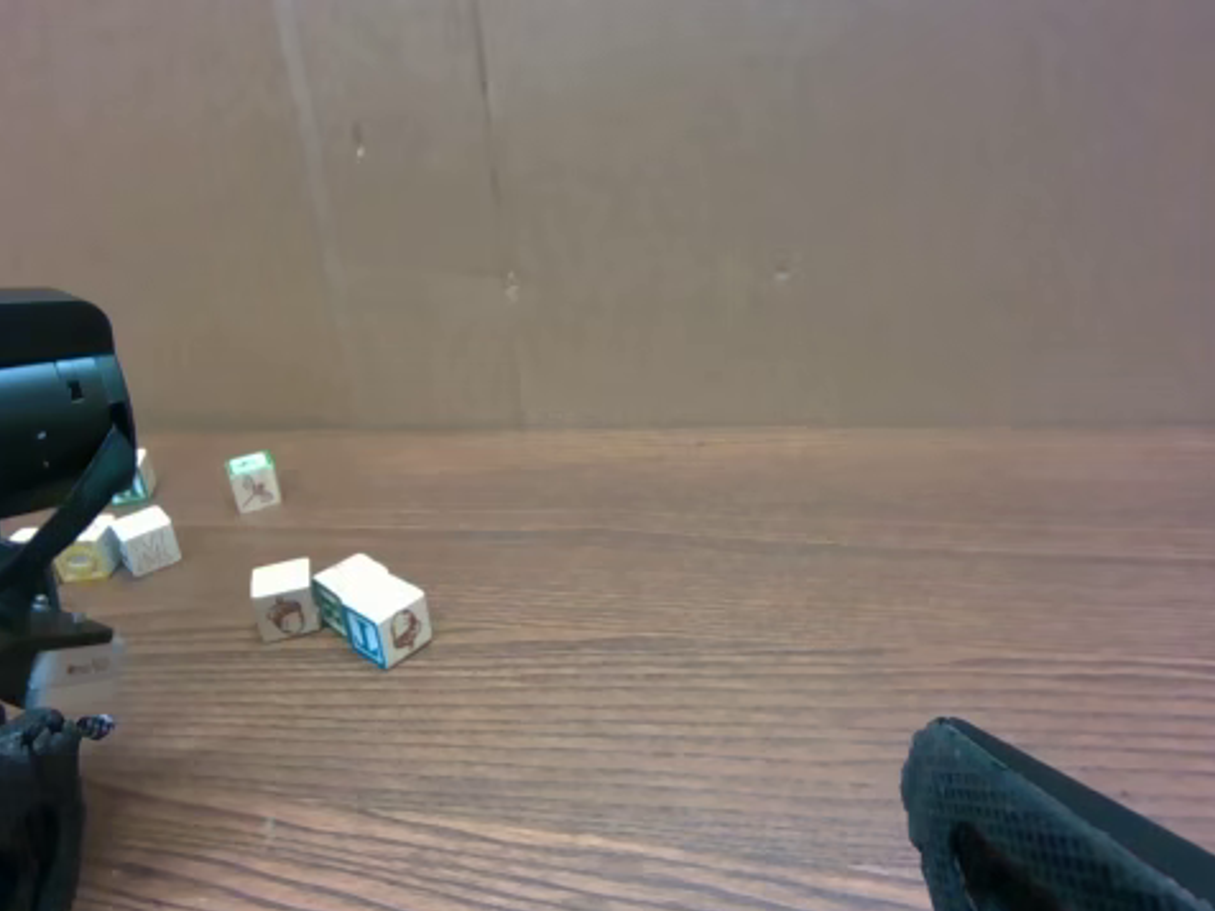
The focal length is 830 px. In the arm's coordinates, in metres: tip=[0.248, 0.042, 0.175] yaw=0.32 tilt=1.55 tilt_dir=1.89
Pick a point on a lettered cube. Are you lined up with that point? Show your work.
Lettered cube: pixel (386, 611)
Spot straight below the gripper: below the image
Offset right in the image ≈ -0.080 m
Offset up in the image ≈ 0.256 m
Image right, in the arm's axes = (cos(yaw), sin(yaw)) = (cos(0.32), sin(0.32)) = (0.949, 0.315)
Image up, in the arm's axes = (-sin(yaw), cos(yaw)) = (-0.315, 0.949)
Move = offset right * image right + offset up * image up = -0.080 * (0.949, 0.315) + 0.256 * (-0.315, 0.949) = (-0.157, 0.218) m
Goal = tip + move = (0.248, 0.042) + (-0.157, 0.218) = (0.091, 0.260) m
Distance to move = sqrt((-0.157)^2 + 0.218^2) = 0.269 m
Lined up (within 0.02 m)? 0.269 >= 0.02, so no
